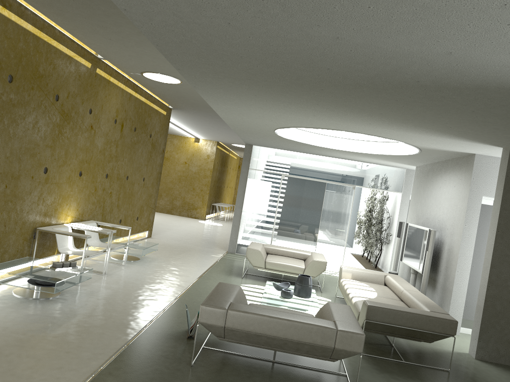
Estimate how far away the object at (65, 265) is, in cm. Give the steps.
Edge pixels: (51, 266), (76, 265)
Actual size ≈ 31.6 cm
Apparent size = √((76 - 51)² + (266 - 265)²) = 25 px
Focal length ≈ 440 px
Distance from the camera = focal length × actual size / apparent size = 440 × 31.6 / 25 = 556.2 cm
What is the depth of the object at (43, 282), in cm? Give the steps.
Edge pixels: (34, 281), (55, 284)
Actual size ≈ 24.2 cm
Apparent size = √((55 - 34)² + (284 - 281)²) = 21 px
Distance from the camera = focal length × actual size / apparent size = 440 × 24.2 / 21 = 507.0 cm
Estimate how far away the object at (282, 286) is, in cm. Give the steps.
Edge pixels: (273, 285), (290, 285)
Actual size ≈ 25.5 cm
Apparent size = 290 - 273 = 17 px
Distance from the camera = focal length × actual size / apparent size = 440 × 25.5 / 17 = 660.0 cm
